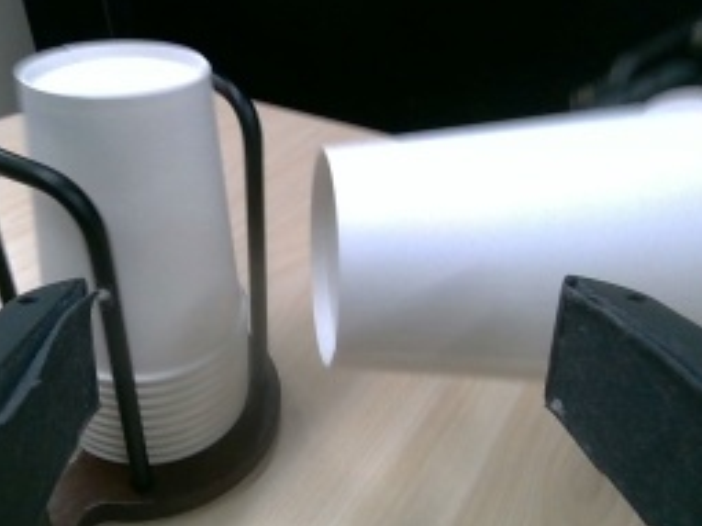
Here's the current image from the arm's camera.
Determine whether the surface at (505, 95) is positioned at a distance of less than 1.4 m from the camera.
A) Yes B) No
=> A)
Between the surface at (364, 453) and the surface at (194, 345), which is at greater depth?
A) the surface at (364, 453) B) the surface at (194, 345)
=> A)
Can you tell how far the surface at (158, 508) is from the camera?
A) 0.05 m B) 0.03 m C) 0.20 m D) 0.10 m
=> C)
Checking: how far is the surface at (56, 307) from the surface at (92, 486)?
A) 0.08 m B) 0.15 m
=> B)
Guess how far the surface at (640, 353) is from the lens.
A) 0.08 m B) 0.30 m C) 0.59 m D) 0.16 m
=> A)
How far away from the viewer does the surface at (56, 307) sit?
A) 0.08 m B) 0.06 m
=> A)
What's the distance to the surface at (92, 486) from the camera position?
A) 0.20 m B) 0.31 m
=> A)
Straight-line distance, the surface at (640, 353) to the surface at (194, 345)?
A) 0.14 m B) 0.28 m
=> A)
